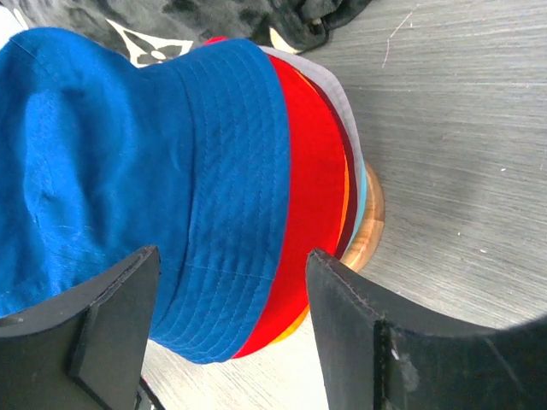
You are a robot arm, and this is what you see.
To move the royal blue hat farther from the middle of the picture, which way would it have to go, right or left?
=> left
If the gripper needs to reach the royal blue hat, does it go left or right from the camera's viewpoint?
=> left
